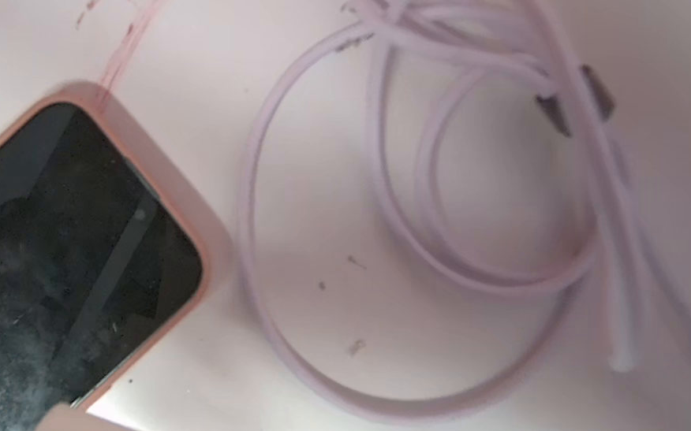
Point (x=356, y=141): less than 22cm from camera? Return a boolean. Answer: true
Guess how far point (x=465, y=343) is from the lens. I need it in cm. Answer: About 18.5cm from the camera.
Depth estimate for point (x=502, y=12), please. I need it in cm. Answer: 17.9cm from the camera.
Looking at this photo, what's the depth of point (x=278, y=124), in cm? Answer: I'd estimate 17.1cm.
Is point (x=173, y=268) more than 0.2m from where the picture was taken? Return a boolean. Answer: false
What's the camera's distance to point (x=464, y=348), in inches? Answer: Close to 7.3in.
